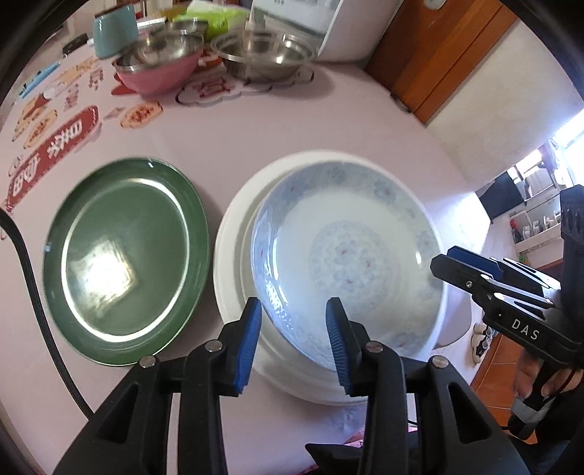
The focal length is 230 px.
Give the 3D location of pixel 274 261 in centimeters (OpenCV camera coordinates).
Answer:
(-1.2, 1.1, 17.1)

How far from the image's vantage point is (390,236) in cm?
20.3

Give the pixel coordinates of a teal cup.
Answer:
(112, 29)

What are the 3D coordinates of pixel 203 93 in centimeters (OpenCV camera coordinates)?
(-11.2, -19.7, 22.3)

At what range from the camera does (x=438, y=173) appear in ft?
0.91

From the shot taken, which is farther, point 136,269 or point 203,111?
point 203,111

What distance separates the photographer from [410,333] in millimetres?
167

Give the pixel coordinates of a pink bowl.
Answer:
(160, 69)

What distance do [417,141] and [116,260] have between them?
416mm

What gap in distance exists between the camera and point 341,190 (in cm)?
20.0

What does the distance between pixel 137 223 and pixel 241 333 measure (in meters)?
0.14

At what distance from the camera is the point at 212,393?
0.06 m

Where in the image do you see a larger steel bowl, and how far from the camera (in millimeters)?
[263, 54], 252 millimeters

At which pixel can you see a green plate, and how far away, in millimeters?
(123, 263), 145 millimeters

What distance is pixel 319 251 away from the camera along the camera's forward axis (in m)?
0.18

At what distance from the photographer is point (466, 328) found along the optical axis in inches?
8.16

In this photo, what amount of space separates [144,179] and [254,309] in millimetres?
155

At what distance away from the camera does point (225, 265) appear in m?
0.15

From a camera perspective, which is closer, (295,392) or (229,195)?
(295,392)

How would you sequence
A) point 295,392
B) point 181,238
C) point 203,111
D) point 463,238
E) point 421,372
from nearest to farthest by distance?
point 421,372
point 295,392
point 181,238
point 203,111
point 463,238

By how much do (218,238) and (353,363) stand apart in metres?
0.12

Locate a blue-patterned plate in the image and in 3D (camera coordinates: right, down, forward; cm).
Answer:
(347, 255), at (4.9, 0.8, 18.8)

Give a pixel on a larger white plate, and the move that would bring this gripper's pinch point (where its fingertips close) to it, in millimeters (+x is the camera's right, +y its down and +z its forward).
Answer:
(233, 263), offset (-40, -23, 23)
